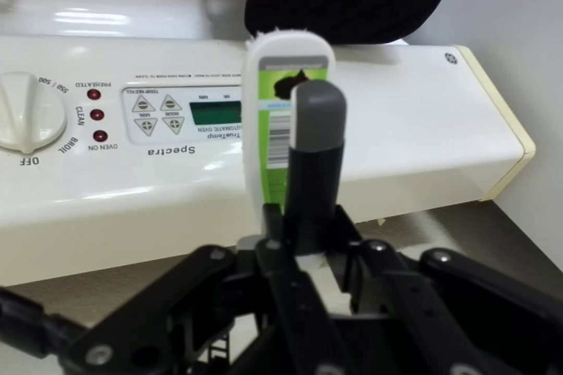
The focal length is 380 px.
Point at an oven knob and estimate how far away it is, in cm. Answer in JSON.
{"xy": [22, 119], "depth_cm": 22.5}
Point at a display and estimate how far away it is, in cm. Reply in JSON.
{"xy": [211, 112], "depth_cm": 29.9}
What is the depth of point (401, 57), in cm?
40.2
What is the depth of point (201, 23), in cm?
44.8
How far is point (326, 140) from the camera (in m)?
0.13
